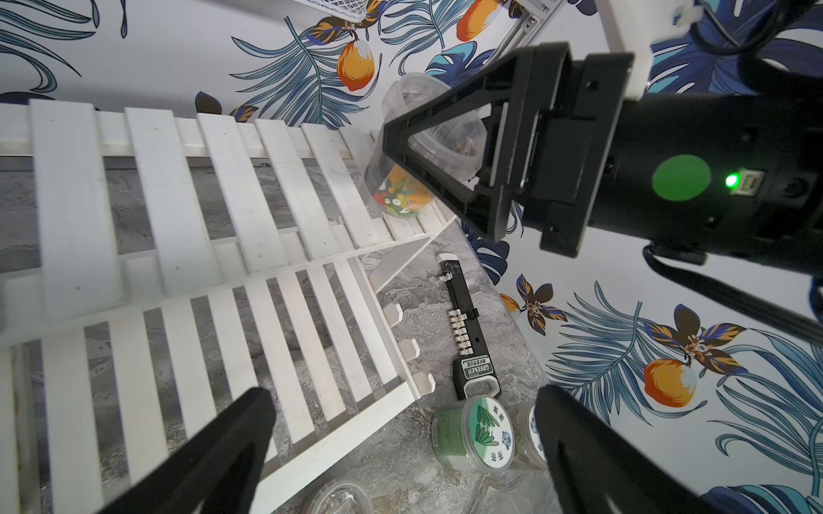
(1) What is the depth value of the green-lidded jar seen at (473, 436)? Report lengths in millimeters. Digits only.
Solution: 372
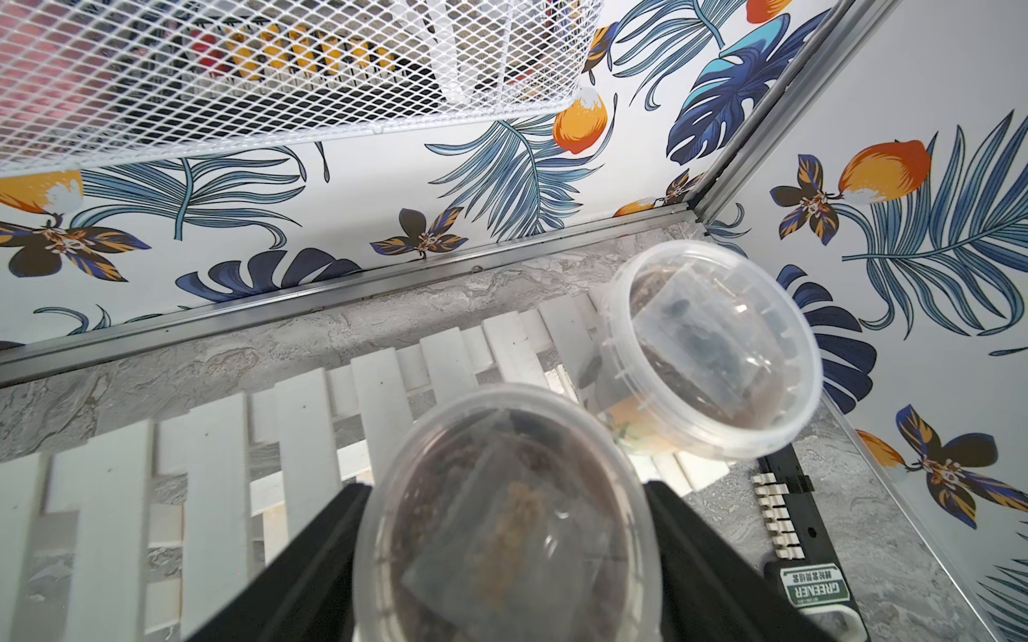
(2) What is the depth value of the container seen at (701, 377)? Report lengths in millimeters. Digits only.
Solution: 112
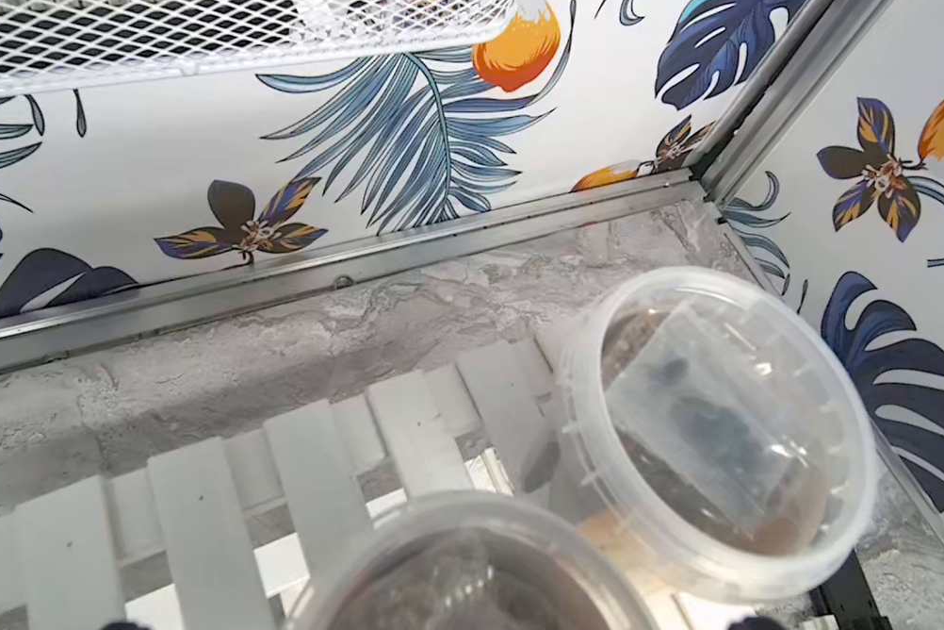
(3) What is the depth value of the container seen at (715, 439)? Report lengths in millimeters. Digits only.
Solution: 137
